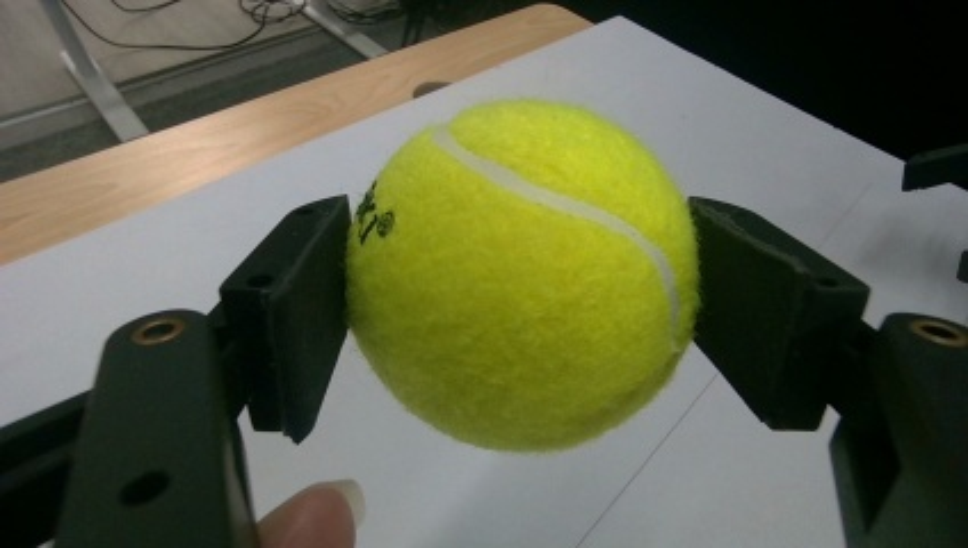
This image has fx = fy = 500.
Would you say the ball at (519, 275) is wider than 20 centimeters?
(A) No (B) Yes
(A) No
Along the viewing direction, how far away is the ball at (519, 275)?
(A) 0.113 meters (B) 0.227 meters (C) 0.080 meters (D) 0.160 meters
(C) 0.080 meters
